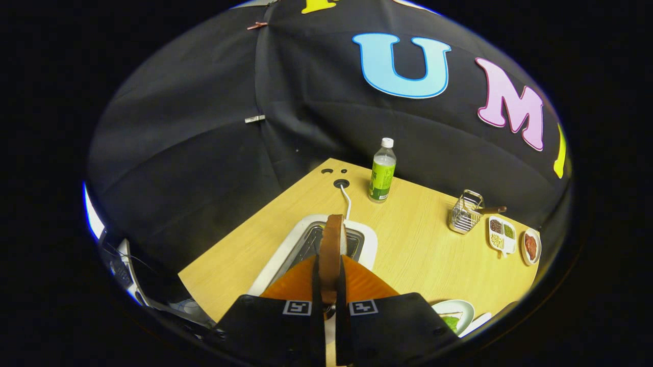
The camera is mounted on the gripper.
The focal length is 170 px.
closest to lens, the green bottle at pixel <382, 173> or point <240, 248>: point <240, 248>
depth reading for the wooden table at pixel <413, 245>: 35.6cm
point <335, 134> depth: 68.2cm
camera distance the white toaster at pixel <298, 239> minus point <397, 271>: -8.4cm
